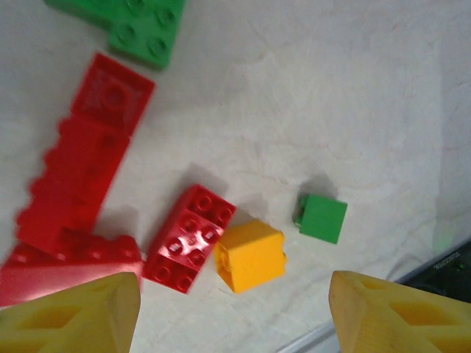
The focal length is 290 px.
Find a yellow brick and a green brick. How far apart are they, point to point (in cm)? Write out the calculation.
Yellow brick: at (251, 257), depth ≈ 18.2 cm
Green brick: at (319, 220), depth ≈ 21.9 cm
Offset in the image plane ≈ 5.7 cm
Depth offset = 21.9 - 18.2 = 3.7 cm
Straight-line distance = √(offset in the image plane² + depth offset²) = √(5.7² + 3.7²) = 6.8 cm
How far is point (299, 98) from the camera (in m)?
0.217
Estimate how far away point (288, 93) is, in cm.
21.3
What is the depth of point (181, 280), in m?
0.175
